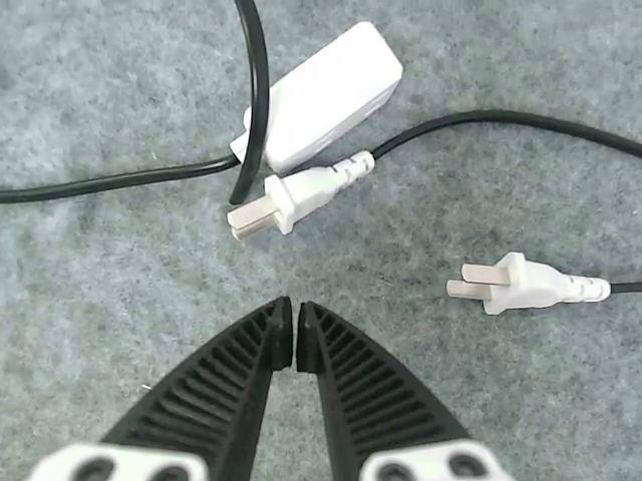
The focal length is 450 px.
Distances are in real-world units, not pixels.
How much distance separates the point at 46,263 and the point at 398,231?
124 millimetres

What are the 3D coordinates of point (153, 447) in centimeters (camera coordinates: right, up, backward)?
(-2.8, -3.7, -7.9)

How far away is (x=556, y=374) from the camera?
0.162m

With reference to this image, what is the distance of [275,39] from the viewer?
164 millimetres

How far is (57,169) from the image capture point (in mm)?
161

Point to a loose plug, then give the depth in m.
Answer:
(290, 200), 0.141 m

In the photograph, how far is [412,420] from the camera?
87mm

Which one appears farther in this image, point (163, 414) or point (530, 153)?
point (530, 153)

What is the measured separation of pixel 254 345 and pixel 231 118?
8.8cm

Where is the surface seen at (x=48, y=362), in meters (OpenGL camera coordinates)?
(-0.093, -0.044, -0.158)

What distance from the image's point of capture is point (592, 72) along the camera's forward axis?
16.6 centimetres

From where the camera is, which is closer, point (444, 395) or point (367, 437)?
point (367, 437)

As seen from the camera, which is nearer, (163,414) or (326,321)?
(163,414)

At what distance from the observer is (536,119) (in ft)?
0.535

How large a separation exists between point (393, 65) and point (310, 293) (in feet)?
0.260

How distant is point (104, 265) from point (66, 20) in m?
0.089

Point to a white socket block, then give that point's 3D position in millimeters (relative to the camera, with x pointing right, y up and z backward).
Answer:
(321, 95), at (1, 41, -134)

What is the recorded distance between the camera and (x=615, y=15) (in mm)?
167

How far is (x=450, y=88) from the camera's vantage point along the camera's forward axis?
0.540 ft
